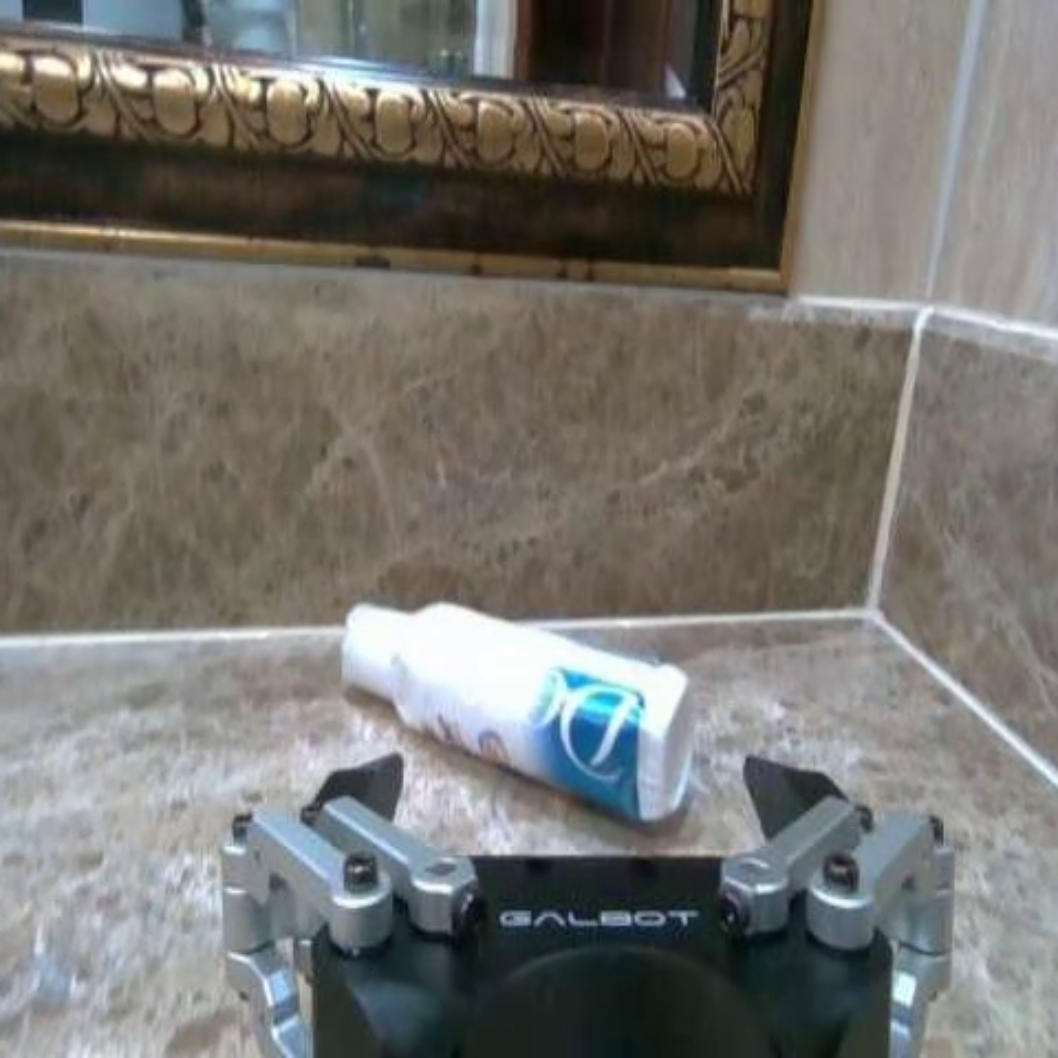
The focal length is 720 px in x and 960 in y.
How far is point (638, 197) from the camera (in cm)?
30.8
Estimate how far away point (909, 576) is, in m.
0.360
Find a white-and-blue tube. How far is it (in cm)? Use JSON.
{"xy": [519, 708], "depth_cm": 24.1}
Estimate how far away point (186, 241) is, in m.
0.283
